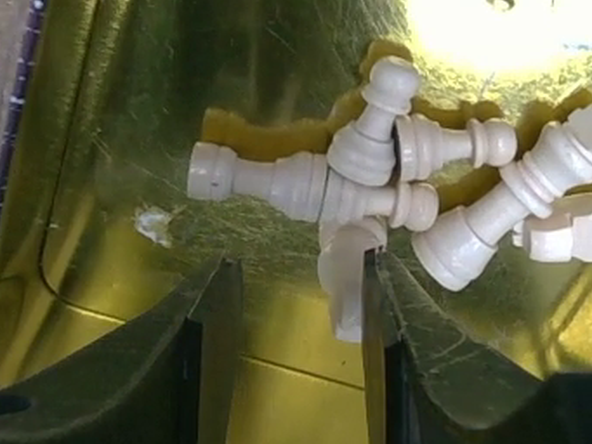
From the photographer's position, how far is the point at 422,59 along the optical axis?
16.8cm

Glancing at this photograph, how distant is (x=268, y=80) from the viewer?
172 millimetres

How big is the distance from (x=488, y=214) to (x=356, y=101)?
1.59 inches

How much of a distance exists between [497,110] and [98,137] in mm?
95

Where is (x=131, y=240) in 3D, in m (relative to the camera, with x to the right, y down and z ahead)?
(-0.043, 0.005, 0.200)

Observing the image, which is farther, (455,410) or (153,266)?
(153,266)

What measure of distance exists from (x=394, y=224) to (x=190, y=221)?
53mm

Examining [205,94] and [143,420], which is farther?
[205,94]

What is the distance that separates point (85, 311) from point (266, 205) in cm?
6.2

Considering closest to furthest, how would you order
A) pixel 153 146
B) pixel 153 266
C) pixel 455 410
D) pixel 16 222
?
pixel 455 410 → pixel 16 222 → pixel 153 146 → pixel 153 266

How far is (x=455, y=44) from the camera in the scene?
6.51 inches

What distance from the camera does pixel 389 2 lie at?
0.528 ft

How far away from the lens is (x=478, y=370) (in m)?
0.09

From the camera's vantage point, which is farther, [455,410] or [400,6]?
[400,6]

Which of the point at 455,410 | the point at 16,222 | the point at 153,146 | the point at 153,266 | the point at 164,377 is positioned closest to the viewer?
the point at 455,410

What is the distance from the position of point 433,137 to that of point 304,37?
0.04 metres

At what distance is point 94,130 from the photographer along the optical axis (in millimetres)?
182

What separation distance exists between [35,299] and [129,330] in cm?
10.3

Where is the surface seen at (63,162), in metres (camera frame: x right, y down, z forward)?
(-0.057, -0.015, 0.187)

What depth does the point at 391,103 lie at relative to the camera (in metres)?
0.16

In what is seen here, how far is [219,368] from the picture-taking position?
0.14 m

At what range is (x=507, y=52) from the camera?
0.544 ft

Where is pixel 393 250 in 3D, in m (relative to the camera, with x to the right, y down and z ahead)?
(0.025, 0.007, 0.194)
